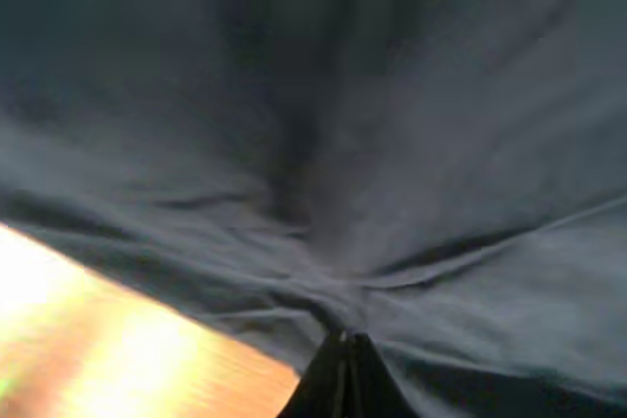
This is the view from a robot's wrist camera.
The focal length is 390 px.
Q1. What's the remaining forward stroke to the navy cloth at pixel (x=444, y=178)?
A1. around 49 mm

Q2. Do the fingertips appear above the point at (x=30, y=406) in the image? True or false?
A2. true

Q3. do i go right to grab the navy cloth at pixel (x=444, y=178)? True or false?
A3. true

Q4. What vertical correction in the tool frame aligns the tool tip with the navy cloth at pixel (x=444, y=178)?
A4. up by 28 mm

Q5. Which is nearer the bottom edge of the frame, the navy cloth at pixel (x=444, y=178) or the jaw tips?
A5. the jaw tips

